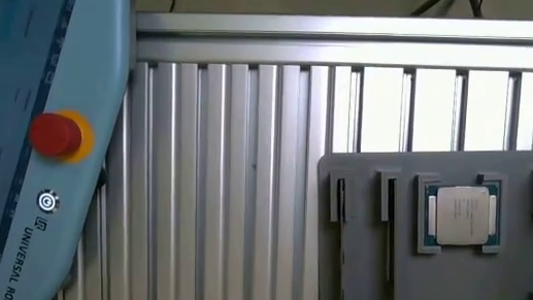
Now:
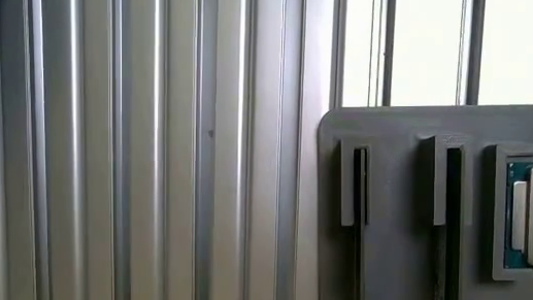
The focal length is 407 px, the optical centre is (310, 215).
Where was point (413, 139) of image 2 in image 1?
[373, 171]
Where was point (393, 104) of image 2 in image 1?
[362, 150]
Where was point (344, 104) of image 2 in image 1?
[333, 150]
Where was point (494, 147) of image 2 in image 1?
[417, 177]
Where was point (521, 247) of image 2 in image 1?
[433, 234]
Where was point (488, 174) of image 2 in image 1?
[415, 192]
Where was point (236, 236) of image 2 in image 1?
[269, 228]
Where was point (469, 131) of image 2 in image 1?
[405, 167]
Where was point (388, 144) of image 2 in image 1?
[358, 174]
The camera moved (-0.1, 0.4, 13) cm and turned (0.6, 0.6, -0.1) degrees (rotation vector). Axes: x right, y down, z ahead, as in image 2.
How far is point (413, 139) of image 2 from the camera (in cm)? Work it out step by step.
Match in image 1: (373, 171)
Lens distortion: small
Without the rotation = (373, 171) rotated by (-0.6, -0.6, 0.1) degrees = (369, 175)
Shift in x = 369 - 413 = -44 px
Pixels from centre = 369 - 310 = 59 px
Depth = (focal length * move right - pixels from centre * move ahead) / shift = (407 * (-0.1) - 59 * 13) / (-44) = (-40.7 - 767) / (-44) = -807.7 / (-44) = 18.4 cm
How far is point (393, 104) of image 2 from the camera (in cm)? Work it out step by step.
Match in image 1: (362, 150)
Lens distortion: small
Without the rotation = (362, 150) rotated by (-0.6, -0.6, 0.1) degrees = (358, 155)
Shift in y = 155 - 104 = 51 px
Pixels from centre = 155 - 215 = -60 px
Depth = (focal length * move down - pixels from centre * move ahead) / shift = (407 * 0.4 - (-60) * 13) / 51 = (162.8 - (-780)) / 51 = 942.8 / 51 = 18.5 cm
